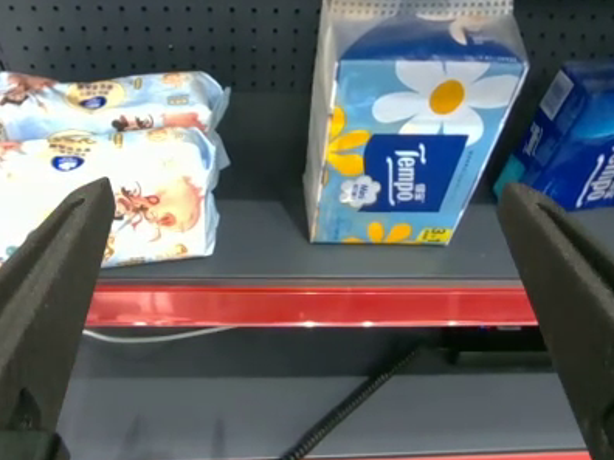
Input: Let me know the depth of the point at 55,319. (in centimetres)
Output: around 9.1 cm
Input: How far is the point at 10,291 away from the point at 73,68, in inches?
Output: around 23.4 in
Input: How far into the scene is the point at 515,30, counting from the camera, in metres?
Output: around 0.369 m
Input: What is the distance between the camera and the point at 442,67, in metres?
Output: around 0.350 m
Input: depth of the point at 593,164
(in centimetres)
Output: around 49.6 cm
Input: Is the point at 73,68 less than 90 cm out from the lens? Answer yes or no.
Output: yes
